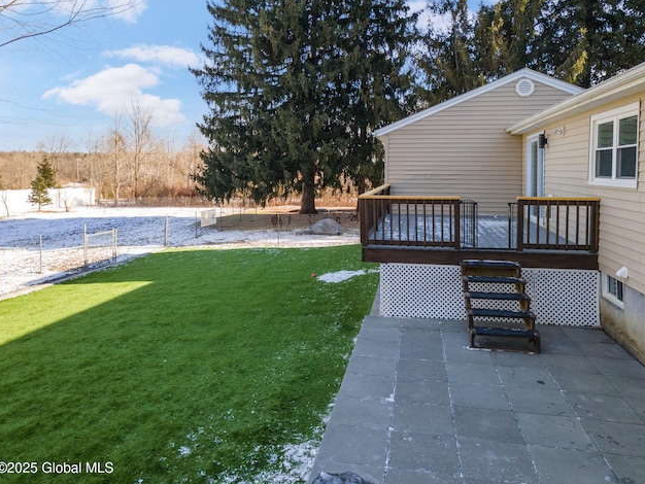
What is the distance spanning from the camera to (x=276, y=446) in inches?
148

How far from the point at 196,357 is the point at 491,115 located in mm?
8814

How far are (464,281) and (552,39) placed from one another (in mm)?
18794

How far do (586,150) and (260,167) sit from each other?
51.4ft

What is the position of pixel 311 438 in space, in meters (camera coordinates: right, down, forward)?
(-0.09, 1.66, 3.87)

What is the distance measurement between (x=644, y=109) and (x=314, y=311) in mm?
5185

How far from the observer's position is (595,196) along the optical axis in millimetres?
6157

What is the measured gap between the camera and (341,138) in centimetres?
2107

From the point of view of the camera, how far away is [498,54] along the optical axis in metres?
19.0

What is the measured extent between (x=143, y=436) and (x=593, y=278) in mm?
5862

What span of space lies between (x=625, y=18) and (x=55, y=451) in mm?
22532

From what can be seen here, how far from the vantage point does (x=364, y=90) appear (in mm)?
21414

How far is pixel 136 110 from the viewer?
41.3 metres

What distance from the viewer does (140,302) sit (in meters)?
8.65

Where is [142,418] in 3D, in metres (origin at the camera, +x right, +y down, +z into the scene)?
(-1.69, 1.66, 4.31)

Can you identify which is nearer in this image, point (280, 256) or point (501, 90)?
point (501, 90)

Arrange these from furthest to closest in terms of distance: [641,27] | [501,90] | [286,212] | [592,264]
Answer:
[286,212] → [641,27] → [501,90] → [592,264]

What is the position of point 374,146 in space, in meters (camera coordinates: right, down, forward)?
(2.44, -4.47, 21.48)

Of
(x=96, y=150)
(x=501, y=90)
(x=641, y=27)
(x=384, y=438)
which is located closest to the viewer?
(x=384, y=438)

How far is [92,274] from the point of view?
11.7m

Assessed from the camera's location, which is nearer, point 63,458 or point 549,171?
point 63,458

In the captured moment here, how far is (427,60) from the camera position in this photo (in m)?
21.5
